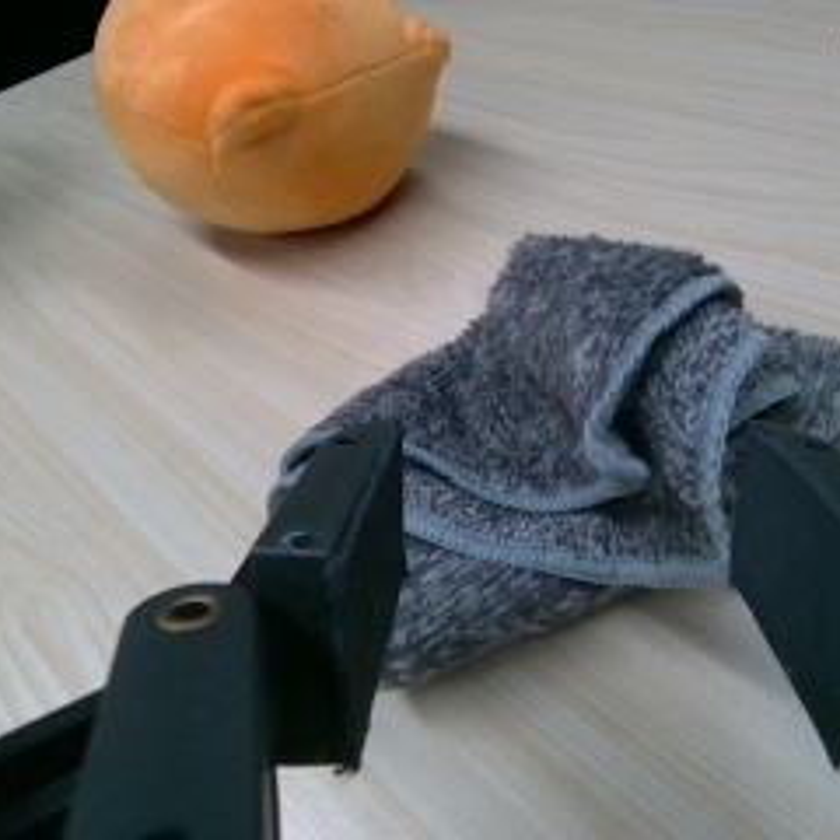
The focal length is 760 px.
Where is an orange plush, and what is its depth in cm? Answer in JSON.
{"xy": [264, 96], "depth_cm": 26.2}
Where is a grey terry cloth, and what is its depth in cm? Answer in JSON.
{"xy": [572, 414], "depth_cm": 16.9}
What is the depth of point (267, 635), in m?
0.071
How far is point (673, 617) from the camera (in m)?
0.181
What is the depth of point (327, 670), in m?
0.073
